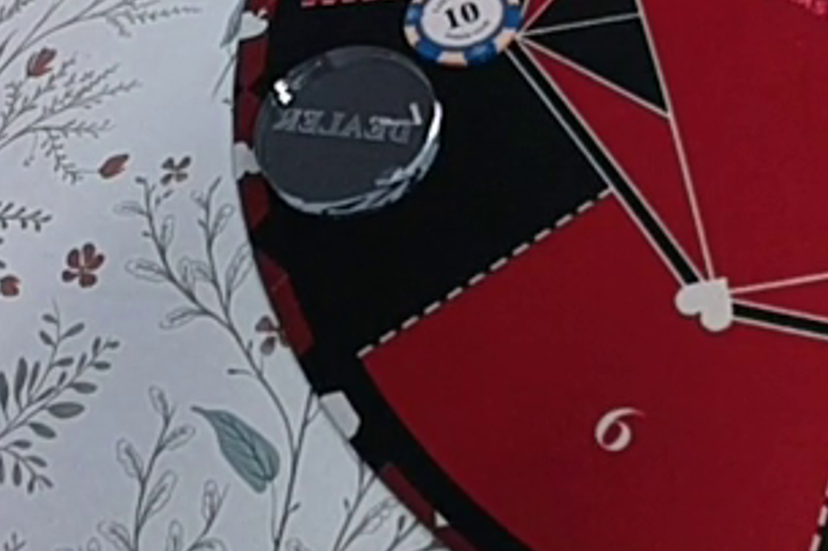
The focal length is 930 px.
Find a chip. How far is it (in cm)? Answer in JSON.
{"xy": [460, 20], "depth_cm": 30.4}
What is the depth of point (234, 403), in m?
0.27
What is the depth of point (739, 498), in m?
0.22
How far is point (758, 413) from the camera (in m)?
0.23
